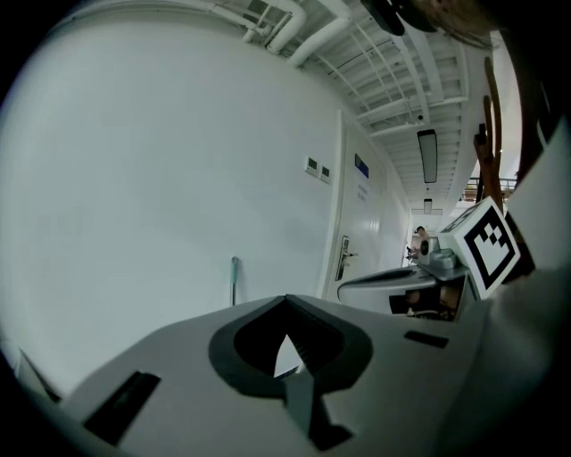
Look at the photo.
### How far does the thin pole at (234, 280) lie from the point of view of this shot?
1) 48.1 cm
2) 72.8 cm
1

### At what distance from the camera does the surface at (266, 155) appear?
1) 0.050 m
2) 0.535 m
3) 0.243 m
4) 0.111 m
2

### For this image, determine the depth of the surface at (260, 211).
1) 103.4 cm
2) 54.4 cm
2

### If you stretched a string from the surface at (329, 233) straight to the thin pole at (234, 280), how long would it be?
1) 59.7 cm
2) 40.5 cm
1

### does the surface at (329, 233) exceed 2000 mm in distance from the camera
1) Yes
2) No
2

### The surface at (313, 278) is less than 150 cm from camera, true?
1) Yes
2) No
1

